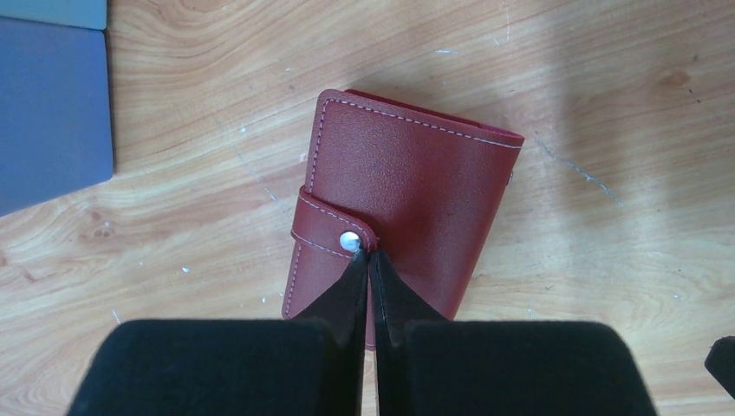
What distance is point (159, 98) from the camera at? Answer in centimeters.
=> about 17.5 centimeters
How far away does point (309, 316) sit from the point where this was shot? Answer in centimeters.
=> about 8.2 centimeters
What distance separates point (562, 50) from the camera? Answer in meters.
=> about 0.136 meters
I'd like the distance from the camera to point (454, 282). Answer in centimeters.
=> about 14.6 centimeters
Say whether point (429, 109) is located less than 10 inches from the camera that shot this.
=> yep
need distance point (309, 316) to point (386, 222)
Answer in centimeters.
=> about 6.6 centimeters
